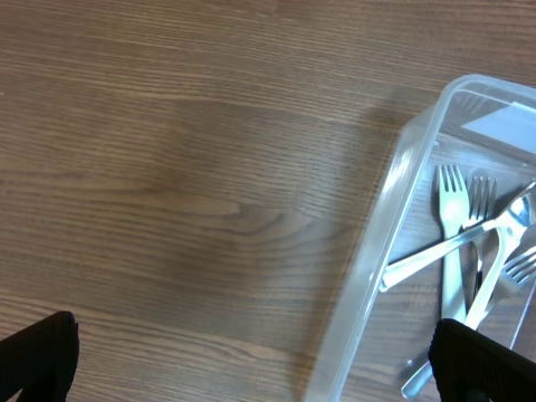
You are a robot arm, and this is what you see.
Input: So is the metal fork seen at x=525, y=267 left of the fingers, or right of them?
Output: right
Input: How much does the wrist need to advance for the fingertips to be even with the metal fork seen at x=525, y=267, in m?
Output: 0.195
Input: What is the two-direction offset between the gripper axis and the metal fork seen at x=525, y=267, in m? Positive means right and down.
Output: [0.242, 0.123]
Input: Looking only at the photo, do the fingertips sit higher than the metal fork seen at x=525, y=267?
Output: no
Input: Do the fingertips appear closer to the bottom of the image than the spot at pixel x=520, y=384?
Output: no
